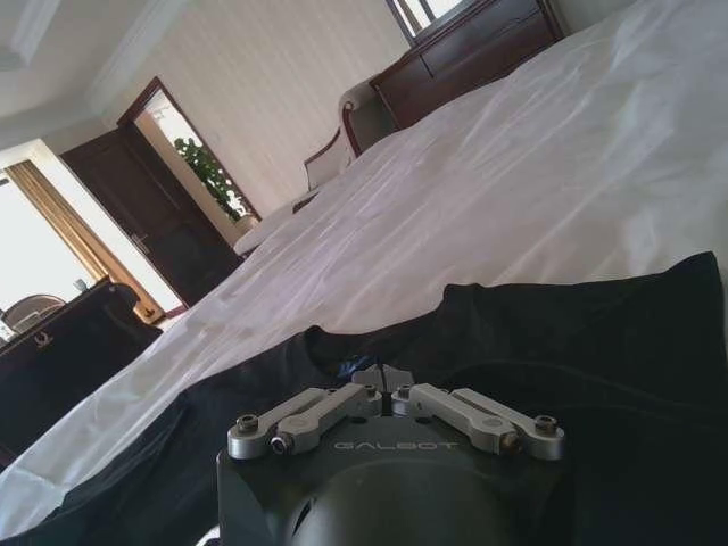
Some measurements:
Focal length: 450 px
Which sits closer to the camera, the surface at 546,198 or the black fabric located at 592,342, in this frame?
the black fabric located at 592,342
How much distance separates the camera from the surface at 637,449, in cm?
18.9 centimeters
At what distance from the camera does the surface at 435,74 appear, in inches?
112.1 inches
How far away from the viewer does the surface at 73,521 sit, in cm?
40.7 centimeters
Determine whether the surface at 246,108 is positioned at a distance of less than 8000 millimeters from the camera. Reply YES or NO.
YES
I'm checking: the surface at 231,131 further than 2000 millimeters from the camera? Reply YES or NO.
YES
